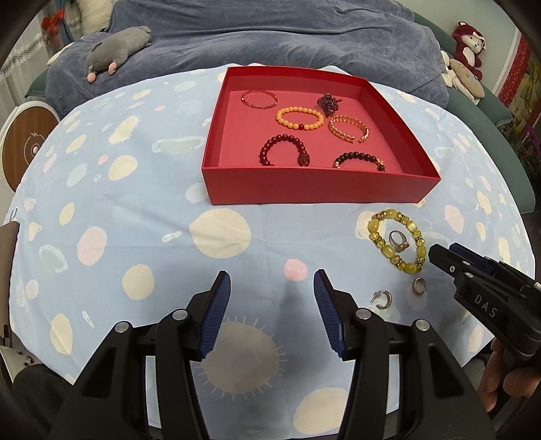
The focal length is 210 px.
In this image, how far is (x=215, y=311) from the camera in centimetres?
8.8

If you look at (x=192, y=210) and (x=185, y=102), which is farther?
(x=185, y=102)

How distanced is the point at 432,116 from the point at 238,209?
532 mm

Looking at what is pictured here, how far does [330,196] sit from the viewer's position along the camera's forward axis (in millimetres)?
189

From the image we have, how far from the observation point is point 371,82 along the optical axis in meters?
0.398

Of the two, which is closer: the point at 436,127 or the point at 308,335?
the point at 308,335

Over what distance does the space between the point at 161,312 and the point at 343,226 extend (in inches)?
7.02

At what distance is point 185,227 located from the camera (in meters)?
0.179

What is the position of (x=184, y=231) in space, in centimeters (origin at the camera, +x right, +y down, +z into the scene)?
(-7.8, 1.0, 17.7)

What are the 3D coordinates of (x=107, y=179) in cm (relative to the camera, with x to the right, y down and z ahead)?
(-20.7, -5.1, 20.1)

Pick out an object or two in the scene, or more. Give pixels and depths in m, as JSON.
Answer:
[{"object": "spotted tablecloth", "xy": [112, 189], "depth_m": 0.195}, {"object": "gold cuff", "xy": [348, 127], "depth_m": 0.270}, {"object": "red tray", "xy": [318, 193], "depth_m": 0.184}]

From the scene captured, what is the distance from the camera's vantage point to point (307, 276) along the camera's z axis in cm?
16.4

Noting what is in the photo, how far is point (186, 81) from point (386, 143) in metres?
0.392

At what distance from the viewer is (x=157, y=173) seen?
208 millimetres

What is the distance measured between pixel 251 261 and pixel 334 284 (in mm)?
72

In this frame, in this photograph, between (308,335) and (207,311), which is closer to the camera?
(207,311)

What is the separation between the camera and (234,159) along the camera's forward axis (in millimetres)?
220

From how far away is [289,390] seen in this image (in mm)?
117
